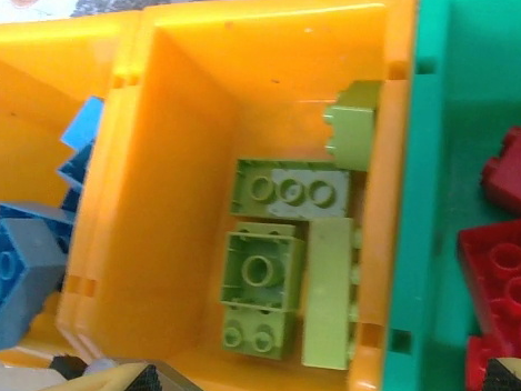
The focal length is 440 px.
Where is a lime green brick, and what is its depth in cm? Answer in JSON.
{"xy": [351, 116], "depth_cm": 18.7}
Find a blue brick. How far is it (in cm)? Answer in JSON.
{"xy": [20, 267], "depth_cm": 19.1}
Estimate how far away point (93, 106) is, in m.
0.245
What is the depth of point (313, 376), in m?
0.193
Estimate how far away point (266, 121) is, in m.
0.246
